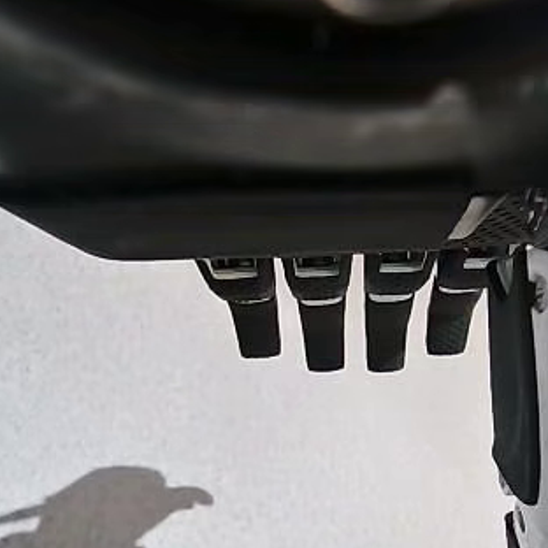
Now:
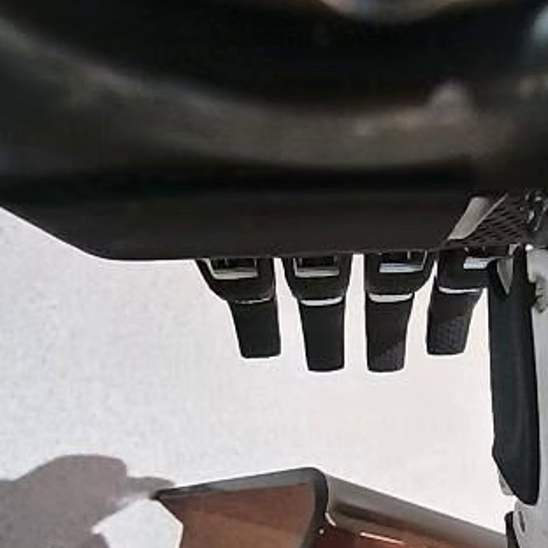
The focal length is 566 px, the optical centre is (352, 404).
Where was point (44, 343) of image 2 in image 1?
[167, 425]
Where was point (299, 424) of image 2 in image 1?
[399, 513]
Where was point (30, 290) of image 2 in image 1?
[159, 374]
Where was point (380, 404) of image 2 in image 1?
[479, 495]
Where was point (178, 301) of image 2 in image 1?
[289, 385]
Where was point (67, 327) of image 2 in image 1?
[188, 410]
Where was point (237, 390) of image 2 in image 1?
[341, 476]
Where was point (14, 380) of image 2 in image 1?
[138, 461]
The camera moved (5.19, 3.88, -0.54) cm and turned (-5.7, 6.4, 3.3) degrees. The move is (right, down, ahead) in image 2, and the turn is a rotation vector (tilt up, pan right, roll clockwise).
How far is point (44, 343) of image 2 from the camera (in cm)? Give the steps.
Match in image 1: (167, 425)
Lens distortion: small
With the camera's turn undone = (167, 425) rotated by (5.7, -6.4, -3.3) degrees = (94, 381)
Parallax in x = 94 - 44 = 50 px
Pixels from centre = 94 - 352 = -258 px
Depth = (focal length * move right - pixels from centre * move ahead) / parallax = (566 * 5.19 - (-258) * (-0.54)) / 50 = (2937.54 - 139.32) / 50 = 2798.22 / 50 = 56.0 cm
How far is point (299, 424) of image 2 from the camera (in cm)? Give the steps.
Match in image 1: (399, 513)
Lens distortion: small
With the camera's turn undone = (399, 513) rotated by (5.7, -6.4, -3.3) degrees = (340, 454)
Parallax in x = 340 - 299 = 41 px
Pixels from centre = 340 - 352 = -12 px
Depth = (focal length * move right - pixels from centre * move ahead) / parallax = (566 * 5.19 - (-12) * (-0.54)) / 41 = (2937.54 - 6.48) / 41 = 2931.06 / 41 = 71.5 cm
